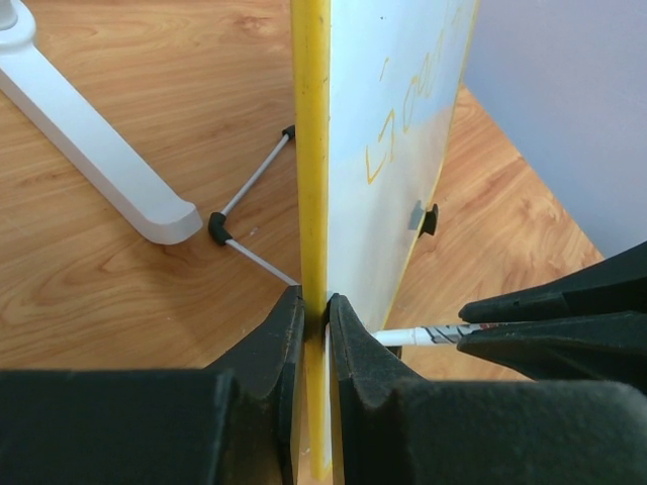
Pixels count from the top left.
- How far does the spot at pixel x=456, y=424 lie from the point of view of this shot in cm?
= 3.2
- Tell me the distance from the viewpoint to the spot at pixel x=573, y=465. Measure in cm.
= 3.0
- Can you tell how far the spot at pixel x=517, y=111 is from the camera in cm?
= 73.6
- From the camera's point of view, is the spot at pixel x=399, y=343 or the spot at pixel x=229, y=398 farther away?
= spot at pixel x=399, y=343
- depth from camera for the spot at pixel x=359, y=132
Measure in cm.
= 11.9
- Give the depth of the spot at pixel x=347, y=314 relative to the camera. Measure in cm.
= 11.7
